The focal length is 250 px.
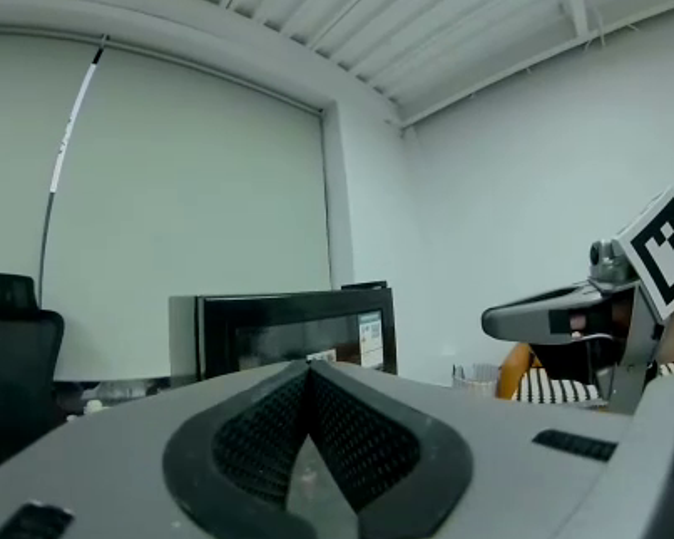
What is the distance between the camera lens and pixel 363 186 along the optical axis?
6.329 ft

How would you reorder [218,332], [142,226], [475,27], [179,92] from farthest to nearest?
[475,27], [179,92], [142,226], [218,332]

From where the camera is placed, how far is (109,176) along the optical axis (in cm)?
91.7

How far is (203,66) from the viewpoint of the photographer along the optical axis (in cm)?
123.5

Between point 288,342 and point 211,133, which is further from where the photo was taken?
point 211,133

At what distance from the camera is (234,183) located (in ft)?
4.647

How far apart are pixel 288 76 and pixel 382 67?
3.084 feet

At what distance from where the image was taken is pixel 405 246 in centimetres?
224.5

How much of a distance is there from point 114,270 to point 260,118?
1.395 metres

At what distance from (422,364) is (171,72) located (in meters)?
3.088

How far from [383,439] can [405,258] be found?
2.235m

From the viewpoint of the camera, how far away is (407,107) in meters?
2.326

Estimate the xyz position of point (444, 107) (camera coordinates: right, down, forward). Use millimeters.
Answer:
(1166, -1634, 2234)

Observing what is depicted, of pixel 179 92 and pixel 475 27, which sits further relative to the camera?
pixel 475 27

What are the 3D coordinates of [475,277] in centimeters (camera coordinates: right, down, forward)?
(122.9, 8.8, 214.2)

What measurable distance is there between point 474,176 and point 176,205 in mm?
2397

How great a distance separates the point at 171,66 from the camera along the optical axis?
3.626 ft

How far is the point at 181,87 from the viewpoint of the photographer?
116.4 cm

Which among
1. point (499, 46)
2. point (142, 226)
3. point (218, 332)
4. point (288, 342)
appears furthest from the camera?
point (499, 46)

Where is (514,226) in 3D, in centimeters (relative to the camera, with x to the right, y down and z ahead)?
(148.7, -31.4, 190.0)

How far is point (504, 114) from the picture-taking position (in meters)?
1.847

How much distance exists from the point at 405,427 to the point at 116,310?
1.385 metres

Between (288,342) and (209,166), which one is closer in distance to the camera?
(288,342)
